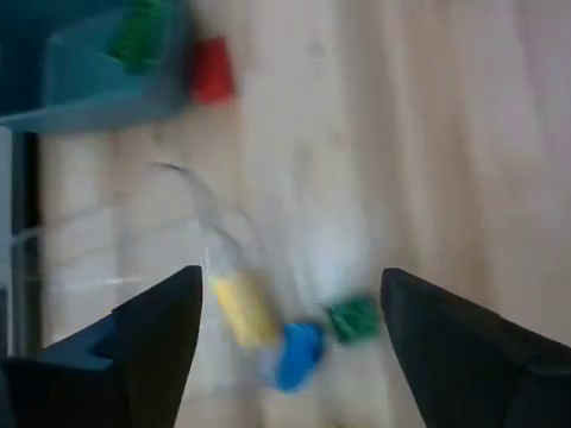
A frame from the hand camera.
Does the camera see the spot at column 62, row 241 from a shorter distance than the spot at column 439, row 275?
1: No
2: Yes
1
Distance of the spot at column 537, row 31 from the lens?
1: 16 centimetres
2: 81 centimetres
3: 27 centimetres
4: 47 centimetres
3
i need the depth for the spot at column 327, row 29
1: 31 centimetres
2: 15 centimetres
1
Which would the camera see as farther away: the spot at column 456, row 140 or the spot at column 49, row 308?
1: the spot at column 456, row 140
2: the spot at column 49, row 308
2
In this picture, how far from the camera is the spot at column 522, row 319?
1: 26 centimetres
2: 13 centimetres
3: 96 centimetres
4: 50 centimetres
1
